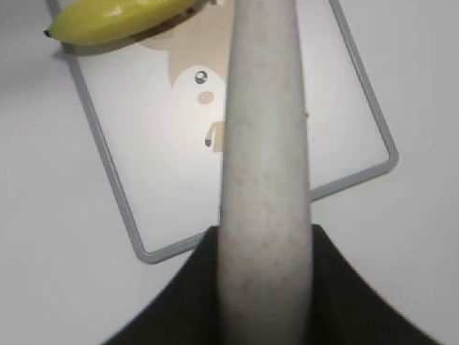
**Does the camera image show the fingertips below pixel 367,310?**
No.

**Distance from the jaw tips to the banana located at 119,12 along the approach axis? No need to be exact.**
Approx. 10 inches.

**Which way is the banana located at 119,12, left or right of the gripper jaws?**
Left.

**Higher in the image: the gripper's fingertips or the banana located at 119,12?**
The banana located at 119,12.

